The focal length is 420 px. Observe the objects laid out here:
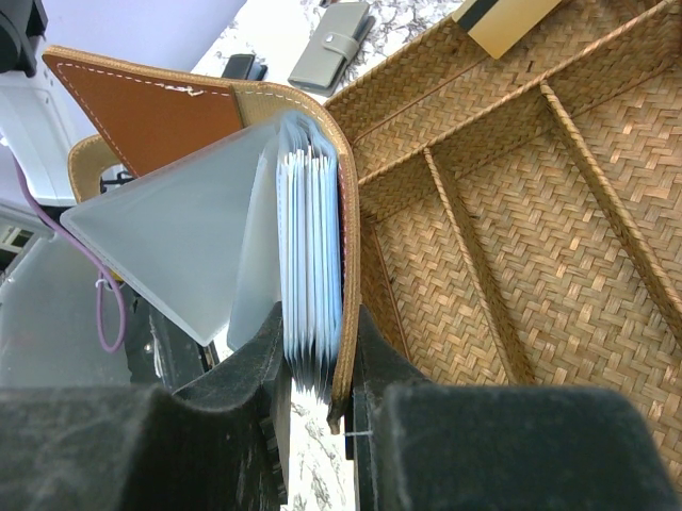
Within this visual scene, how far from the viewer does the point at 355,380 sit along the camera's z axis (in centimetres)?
8.4

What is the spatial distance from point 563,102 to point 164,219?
0.928 ft

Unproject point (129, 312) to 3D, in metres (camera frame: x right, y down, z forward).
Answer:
(-0.299, 0.075, 0.578)

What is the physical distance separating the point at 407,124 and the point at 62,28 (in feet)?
1.948

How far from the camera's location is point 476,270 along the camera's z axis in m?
0.262

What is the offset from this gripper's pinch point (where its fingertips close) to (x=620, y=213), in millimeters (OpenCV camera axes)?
(152, -43, 70)

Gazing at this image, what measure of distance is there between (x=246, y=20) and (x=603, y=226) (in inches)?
23.81

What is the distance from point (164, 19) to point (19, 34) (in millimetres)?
444

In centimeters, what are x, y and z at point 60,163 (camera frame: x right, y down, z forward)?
(-29.8, -10.0, 43.3)

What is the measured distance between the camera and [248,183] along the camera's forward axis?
4.90 inches

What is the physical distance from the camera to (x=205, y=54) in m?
0.690

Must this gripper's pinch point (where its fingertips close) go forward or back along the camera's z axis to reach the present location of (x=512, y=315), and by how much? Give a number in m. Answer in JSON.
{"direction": "forward", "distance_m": 0.143}

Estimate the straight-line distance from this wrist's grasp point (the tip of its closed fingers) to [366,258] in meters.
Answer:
0.206

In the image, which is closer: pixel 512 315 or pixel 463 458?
pixel 463 458

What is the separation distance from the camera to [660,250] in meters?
0.254

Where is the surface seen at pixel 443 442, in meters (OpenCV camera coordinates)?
(0.007, 0.014, 0.031)

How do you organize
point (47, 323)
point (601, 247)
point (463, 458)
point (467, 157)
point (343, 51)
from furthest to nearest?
1. point (47, 323)
2. point (343, 51)
3. point (467, 157)
4. point (601, 247)
5. point (463, 458)

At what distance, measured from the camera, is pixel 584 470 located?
0.029 meters

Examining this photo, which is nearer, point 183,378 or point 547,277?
point 547,277

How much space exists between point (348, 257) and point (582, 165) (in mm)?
248

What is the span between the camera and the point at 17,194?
75.5cm

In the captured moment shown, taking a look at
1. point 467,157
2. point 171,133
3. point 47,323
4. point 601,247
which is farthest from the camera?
point 47,323

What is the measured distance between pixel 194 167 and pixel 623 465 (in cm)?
12.2

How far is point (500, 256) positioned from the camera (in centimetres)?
31.0

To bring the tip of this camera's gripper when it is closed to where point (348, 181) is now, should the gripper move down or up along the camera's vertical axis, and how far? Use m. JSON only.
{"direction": "up", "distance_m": 0.038}

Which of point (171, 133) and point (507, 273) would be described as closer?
point (171, 133)

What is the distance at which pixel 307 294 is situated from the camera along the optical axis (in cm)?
9.6
